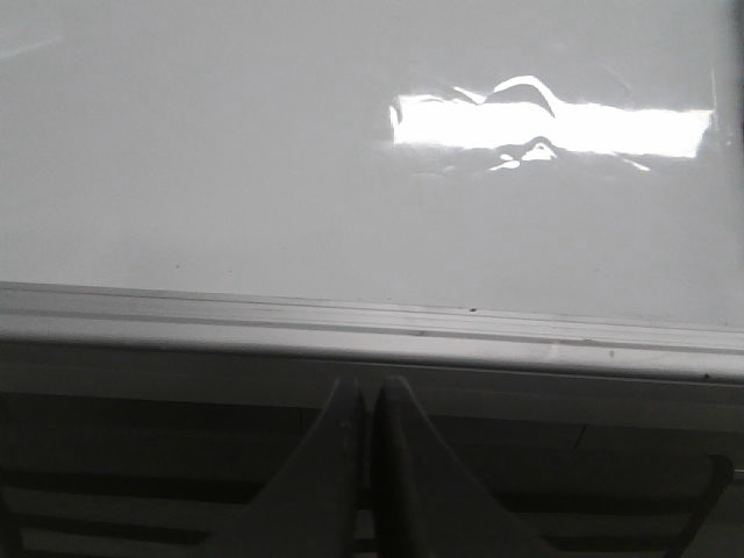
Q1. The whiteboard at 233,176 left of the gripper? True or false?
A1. true

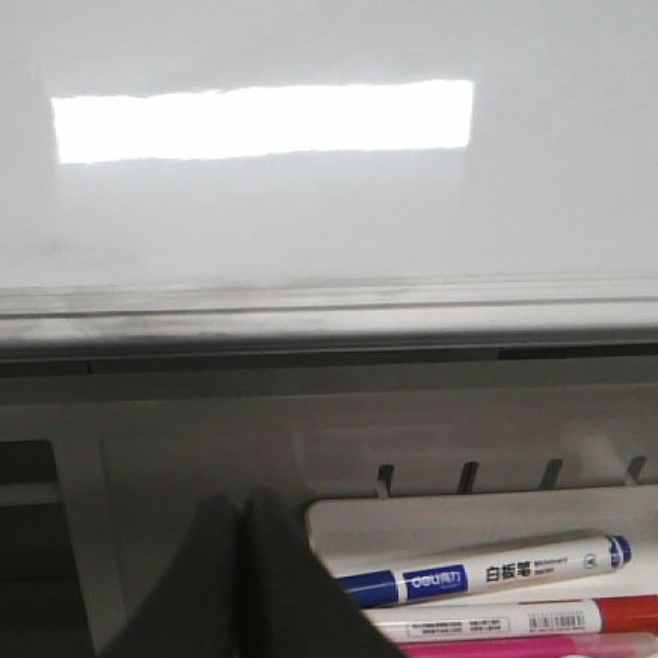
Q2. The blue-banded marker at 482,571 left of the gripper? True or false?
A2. false

